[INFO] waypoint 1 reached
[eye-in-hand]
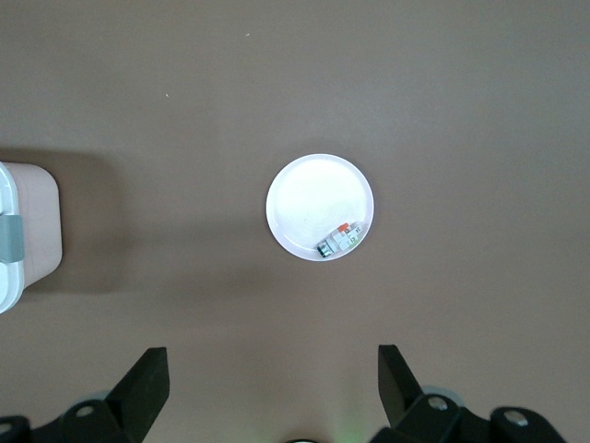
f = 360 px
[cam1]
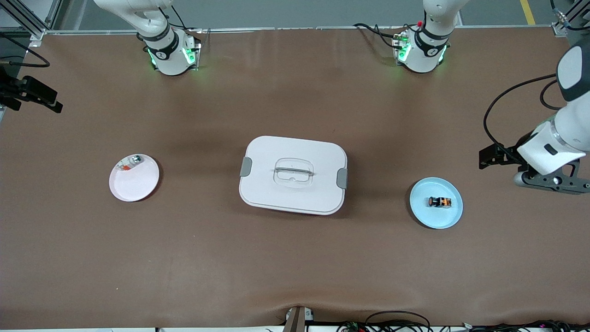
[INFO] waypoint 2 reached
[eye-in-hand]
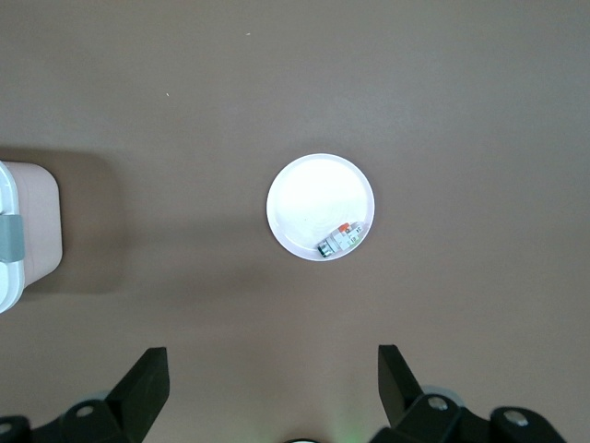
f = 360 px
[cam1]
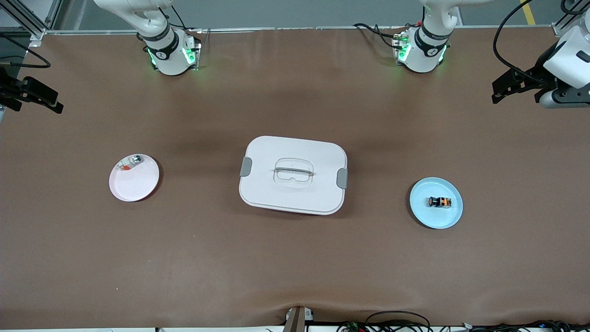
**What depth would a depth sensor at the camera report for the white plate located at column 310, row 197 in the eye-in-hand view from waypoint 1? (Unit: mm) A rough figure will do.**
619

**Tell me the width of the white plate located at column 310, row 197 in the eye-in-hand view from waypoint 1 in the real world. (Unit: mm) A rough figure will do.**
185

